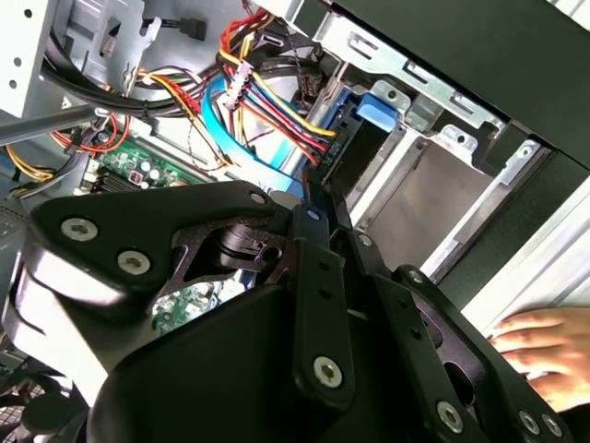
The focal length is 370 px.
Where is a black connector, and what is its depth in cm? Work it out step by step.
Location: (191, 27)
Endpoints: (180, 25), (205, 31)
Size in pixels = √((205 - 180)² + (31 - 25)²) = 26 px
Physical size ≈ 1.9 cm
Distance = focal length × physical size / size in pixels = 370 × 1.9 / 26 = 27.0 cm
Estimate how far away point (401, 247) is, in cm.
25.8
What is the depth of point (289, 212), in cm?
12.6
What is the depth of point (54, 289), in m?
0.067
